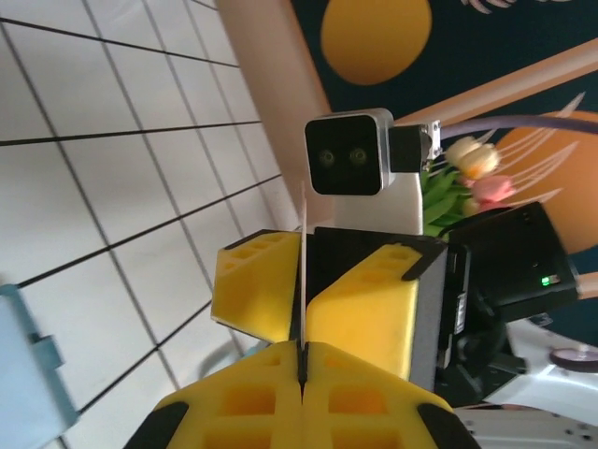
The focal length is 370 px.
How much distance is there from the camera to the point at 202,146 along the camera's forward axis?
0.484 meters

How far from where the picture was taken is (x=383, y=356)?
0.119 meters

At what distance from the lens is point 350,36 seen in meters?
0.631

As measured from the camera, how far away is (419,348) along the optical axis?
12.8 centimetres

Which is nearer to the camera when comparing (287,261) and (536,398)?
(287,261)

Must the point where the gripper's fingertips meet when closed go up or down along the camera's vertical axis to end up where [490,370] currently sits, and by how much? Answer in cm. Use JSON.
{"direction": "down", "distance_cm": 7.0}

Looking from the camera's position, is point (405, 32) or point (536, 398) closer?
point (536, 398)

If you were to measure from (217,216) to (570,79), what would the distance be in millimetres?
547

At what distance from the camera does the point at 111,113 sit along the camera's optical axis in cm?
36.4

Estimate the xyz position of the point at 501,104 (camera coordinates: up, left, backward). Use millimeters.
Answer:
(193, -322, -578)

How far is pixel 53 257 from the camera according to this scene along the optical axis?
27.7cm

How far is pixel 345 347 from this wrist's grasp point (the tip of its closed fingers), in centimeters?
2.8

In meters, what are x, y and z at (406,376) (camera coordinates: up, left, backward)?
(-0.049, -0.036, -0.121)

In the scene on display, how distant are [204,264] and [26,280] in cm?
18.7

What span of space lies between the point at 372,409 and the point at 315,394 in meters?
0.014

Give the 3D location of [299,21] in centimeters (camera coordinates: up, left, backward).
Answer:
(36.2, -0.4, -65.1)

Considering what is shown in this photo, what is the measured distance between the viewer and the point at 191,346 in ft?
1.219

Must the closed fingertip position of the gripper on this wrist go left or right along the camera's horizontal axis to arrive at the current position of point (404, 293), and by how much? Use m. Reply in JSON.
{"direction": "right", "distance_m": 0.033}

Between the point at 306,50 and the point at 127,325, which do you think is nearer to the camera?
the point at 127,325

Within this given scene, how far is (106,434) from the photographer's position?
10.80 inches

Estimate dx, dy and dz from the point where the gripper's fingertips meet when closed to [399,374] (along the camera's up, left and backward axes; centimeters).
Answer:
(-1.4, -3.2, -2.6)

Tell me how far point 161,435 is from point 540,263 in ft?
0.742

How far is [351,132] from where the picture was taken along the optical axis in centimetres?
18.0

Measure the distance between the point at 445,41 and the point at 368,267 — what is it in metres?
0.587

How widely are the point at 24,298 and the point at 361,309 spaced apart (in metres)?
0.249

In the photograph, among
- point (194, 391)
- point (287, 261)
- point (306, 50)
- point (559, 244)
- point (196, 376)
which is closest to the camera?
point (194, 391)

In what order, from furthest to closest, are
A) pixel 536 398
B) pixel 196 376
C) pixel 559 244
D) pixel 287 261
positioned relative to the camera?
pixel 196 376 → pixel 536 398 → pixel 559 244 → pixel 287 261
